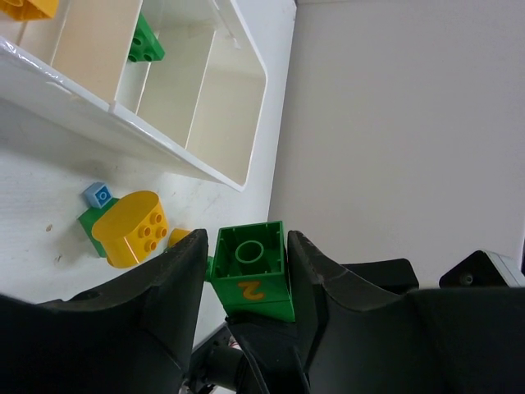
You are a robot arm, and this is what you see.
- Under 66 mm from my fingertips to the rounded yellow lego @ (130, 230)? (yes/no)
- no
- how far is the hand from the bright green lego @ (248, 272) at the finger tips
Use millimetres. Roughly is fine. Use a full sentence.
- The separation between the fingertips and the bright green lego @ (248, 272) measures 17 mm.
